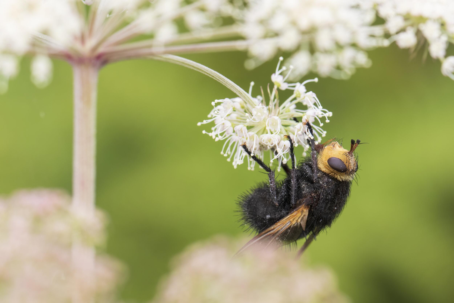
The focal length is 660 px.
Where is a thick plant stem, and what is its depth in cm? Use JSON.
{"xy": [85, 136], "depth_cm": 8.5}
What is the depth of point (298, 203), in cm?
8.4
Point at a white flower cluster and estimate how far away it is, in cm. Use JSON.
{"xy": [267, 121], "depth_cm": 7.3}
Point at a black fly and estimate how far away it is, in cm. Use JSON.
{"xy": [299, 196], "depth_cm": 8.5}
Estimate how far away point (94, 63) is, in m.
0.084
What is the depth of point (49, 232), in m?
0.088
